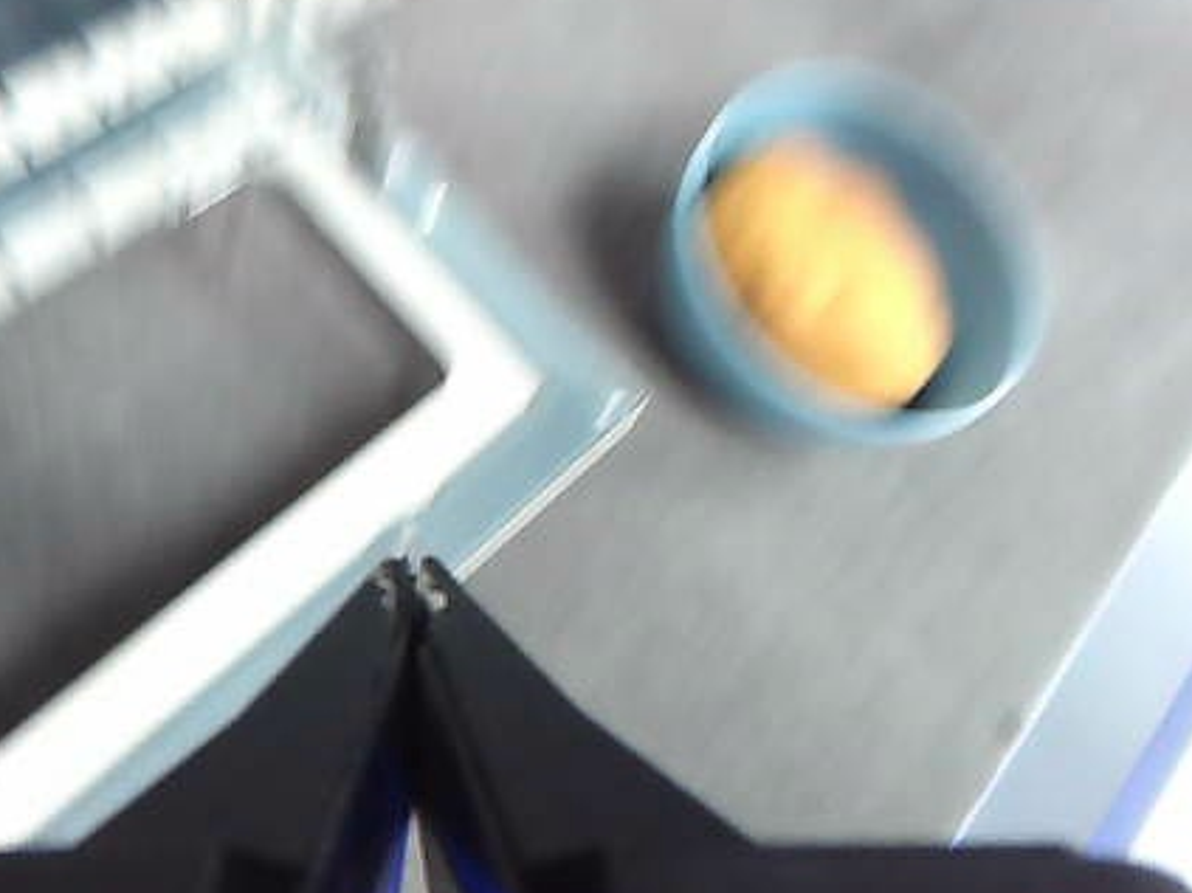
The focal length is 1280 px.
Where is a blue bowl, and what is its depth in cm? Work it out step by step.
Position in the image: (855, 108)
Edges: (678, 200), (1041, 321)
Size in the image = √((1041 − 678)² + (321 − 200)²) = 383 px
Real size ≈ 12.1 cm
Depth = focal length × real size ÷ size in the image = 1280 × 12.1 ÷ 383 = 40.4 cm
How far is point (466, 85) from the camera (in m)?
0.461
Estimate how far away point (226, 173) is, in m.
0.419
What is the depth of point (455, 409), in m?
0.360
